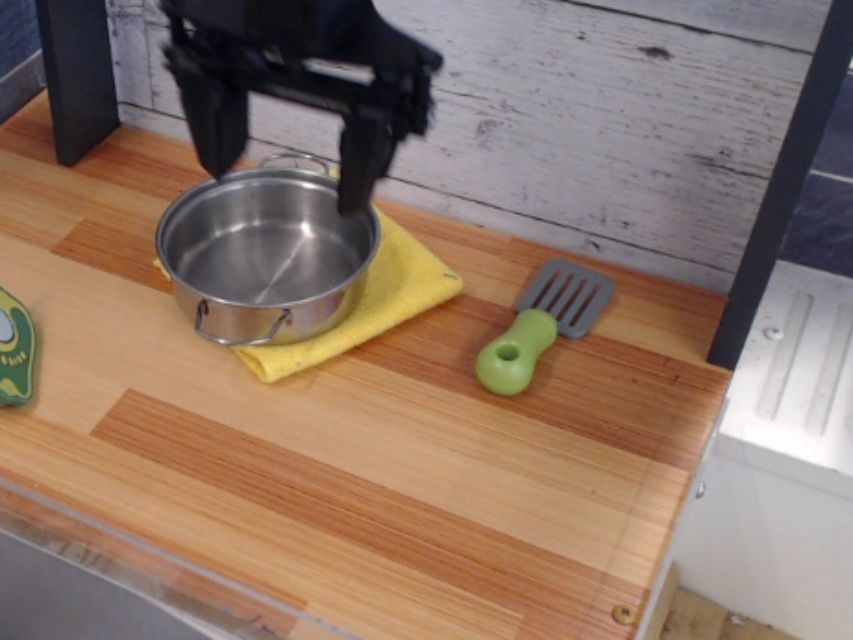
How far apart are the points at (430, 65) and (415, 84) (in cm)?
0.8
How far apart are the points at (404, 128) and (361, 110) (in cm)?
1.8
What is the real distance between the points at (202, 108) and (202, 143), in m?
0.017
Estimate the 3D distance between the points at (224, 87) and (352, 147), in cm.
5.5
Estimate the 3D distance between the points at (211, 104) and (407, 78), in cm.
7.1
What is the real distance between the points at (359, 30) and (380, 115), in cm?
3.1
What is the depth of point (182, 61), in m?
0.396
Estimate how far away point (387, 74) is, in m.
0.381
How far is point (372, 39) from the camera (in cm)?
37.6
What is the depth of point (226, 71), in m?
0.402
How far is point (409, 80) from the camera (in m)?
0.385
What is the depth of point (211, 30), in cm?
38.6
